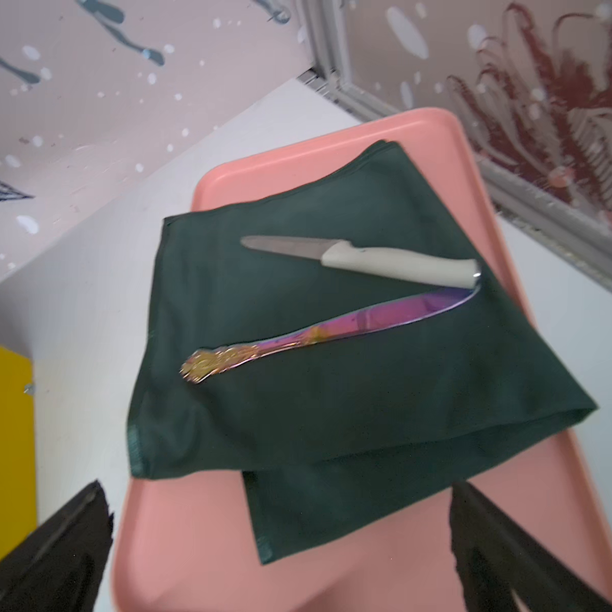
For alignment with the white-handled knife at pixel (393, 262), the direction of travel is right.
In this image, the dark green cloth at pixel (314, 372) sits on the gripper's right.
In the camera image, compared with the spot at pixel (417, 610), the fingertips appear higher.
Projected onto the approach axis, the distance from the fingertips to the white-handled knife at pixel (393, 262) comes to 17 centimeters.
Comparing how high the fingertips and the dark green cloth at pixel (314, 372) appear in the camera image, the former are lower.
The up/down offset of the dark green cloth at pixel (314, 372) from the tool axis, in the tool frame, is 6 centimeters down.
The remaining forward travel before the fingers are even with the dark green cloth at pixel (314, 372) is 13 centimeters.
